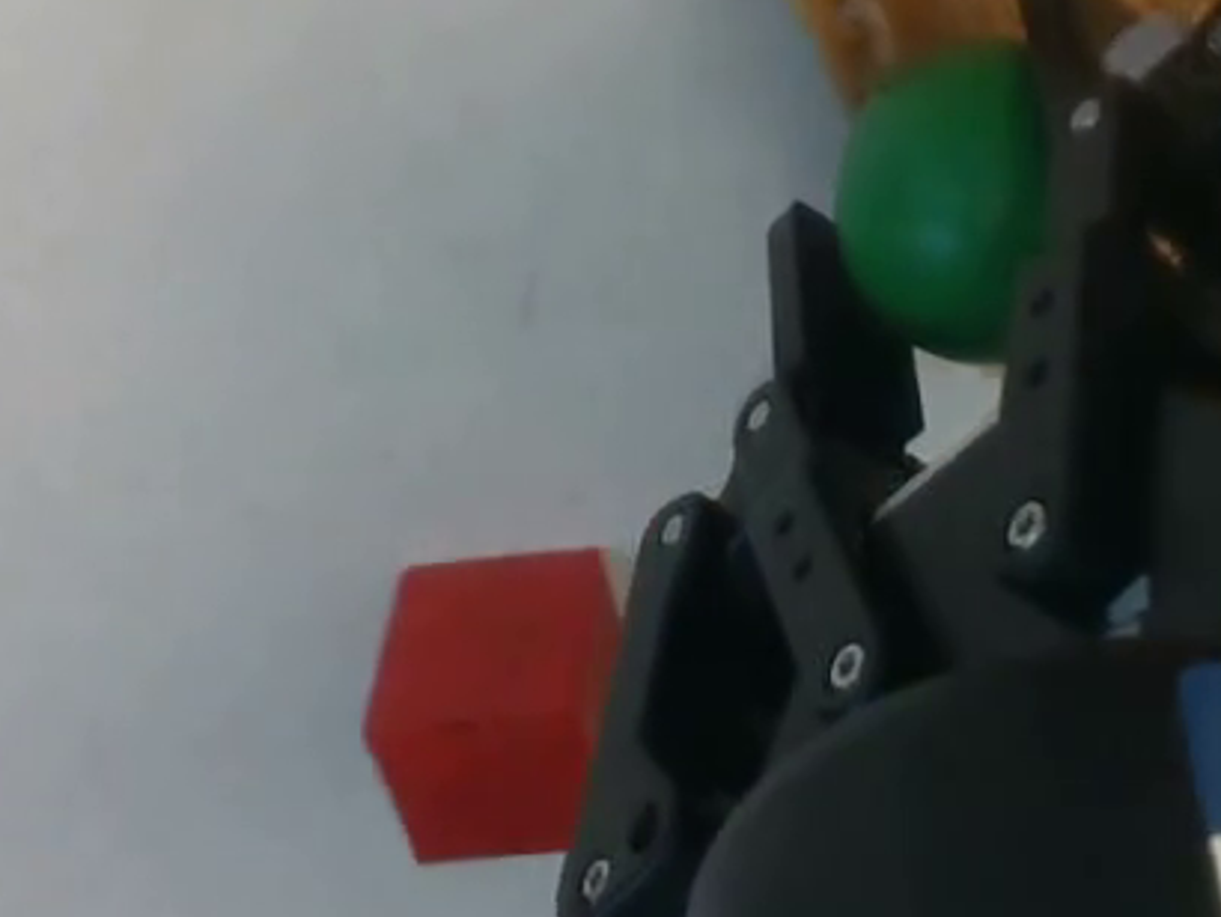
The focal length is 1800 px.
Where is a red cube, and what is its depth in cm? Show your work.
Pixel: (498, 647)
Edge pixels: (492, 561), (492, 855)
Size in the image = 855 − 561 = 294 px
Physical size ≈ 6.8 cm
Depth = focal length × physical size / size in the image = 1800 × 6.8 / 294 = 41.6 cm
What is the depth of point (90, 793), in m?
0.492
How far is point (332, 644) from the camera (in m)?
0.453
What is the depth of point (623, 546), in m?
0.429
